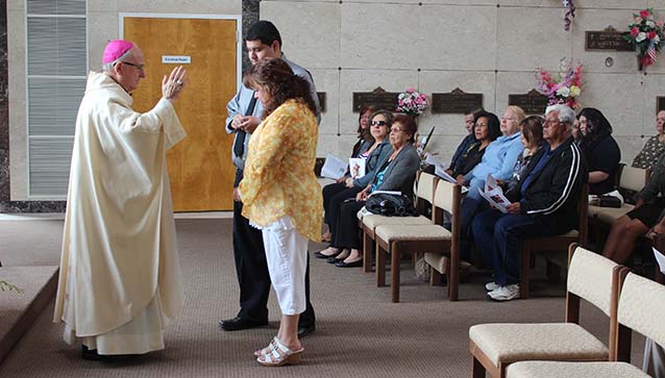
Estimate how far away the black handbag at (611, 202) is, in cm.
684.4
